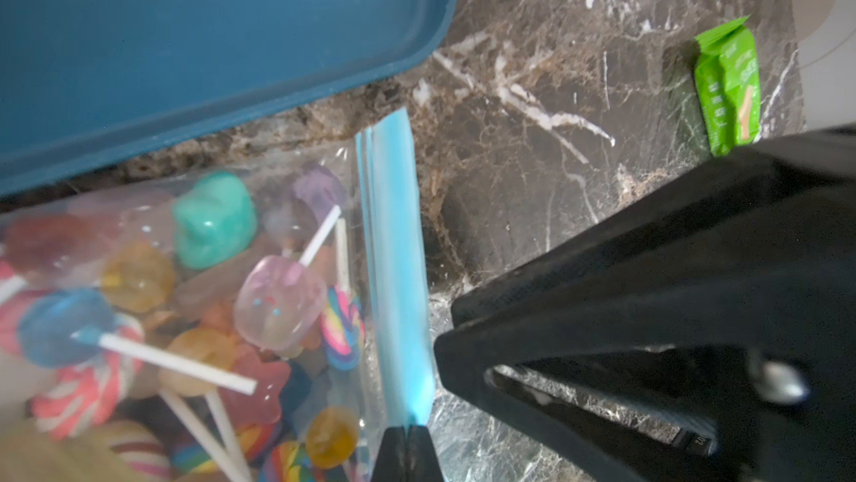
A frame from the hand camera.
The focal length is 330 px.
in gripper-cam coordinates, is the blue tray at column 94, row 63 an up move or a down move?

up

Advance the TCP 1.3 centimetres along its approach direction: would it remain short of the blue tray at column 94, row 63?

yes

Is the blue tray at column 94, row 63 located on the left relative to the gripper in this image?

yes

